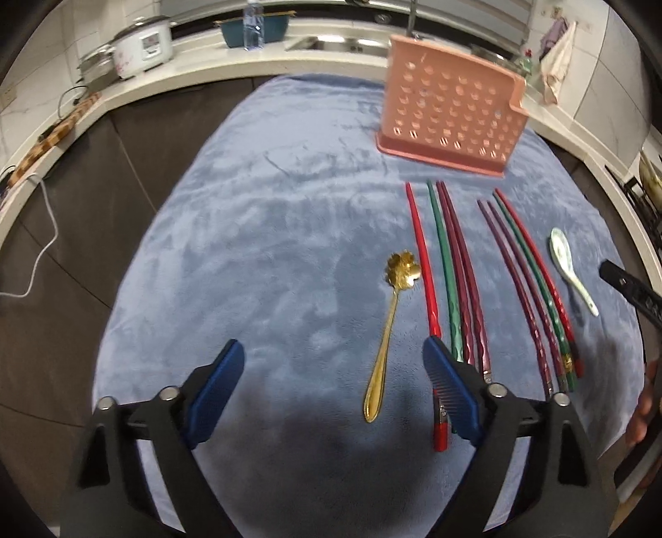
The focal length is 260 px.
How far from the camera would you say the gold spoon at (375, 392) is?
A) 9 cm
B) 22 cm
C) 14 cm
-> C
how far away is the surface at (485, 138) from the camera in this shot
A) 38 cm
B) 24 cm
C) 9 cm
D) 15 cm
-> B
Report the depth value at the surface at (392, 382).
A) 7 cm
B) 15 cm
-> B
How far is the gold spoon at (375, 392) located from the surface at (236, 463)?
A) 10 cm
B) 3 cm
C) 18 cm
D) 6 cm
-> A
